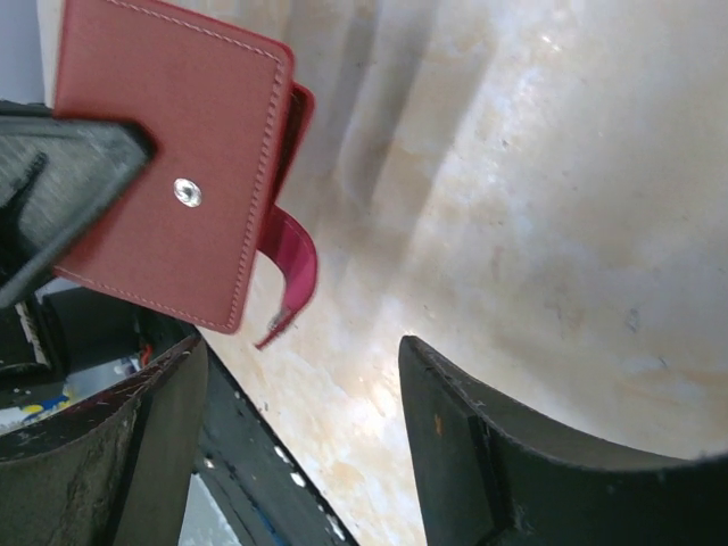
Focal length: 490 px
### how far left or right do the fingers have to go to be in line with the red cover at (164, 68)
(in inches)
For the red cover at (164, 68): 1.5 inches to the left.

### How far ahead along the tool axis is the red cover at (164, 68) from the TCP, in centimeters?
About 5.3 centimeters, forward only.

